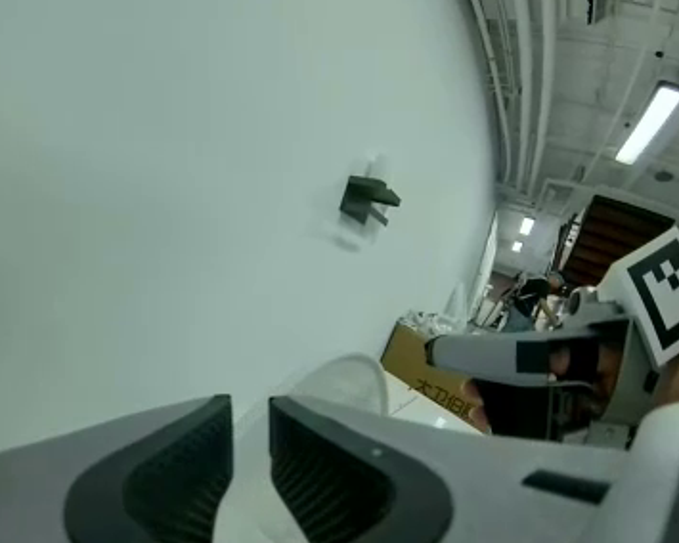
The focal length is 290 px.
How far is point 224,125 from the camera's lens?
0.410 meters

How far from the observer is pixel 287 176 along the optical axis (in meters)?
0.575

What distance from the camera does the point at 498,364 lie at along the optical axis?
0.560 feet

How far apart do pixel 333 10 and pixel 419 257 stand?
1.226m

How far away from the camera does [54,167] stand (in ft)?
0.720

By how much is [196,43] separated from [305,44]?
26.0cm

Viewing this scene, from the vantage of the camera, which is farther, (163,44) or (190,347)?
(190,347)

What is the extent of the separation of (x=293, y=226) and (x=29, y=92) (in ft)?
1.762

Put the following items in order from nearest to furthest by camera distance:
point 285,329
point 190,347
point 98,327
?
point 98,327
point 190,347
point 285,329

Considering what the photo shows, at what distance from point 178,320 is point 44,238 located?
26.6cm

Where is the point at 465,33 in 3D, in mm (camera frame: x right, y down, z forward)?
(844, -1371, 1437)

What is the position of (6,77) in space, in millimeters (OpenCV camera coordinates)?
(-342, -219, 135)

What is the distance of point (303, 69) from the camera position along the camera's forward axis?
51.6 cm

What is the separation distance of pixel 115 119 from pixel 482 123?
262.1cm

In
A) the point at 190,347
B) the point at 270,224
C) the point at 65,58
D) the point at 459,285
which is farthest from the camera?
the point at 459,285

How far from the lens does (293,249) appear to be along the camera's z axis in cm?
66.4

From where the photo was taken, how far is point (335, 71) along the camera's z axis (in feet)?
1.973

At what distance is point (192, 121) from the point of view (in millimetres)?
361

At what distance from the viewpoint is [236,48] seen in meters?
0.377

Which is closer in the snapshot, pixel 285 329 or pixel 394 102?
pixel 285 329

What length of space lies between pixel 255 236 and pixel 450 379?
1.252 m

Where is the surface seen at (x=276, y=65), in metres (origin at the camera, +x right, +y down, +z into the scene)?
(-0.097, -0.384, 0.457)

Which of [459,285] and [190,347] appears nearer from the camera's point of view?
[190,347]
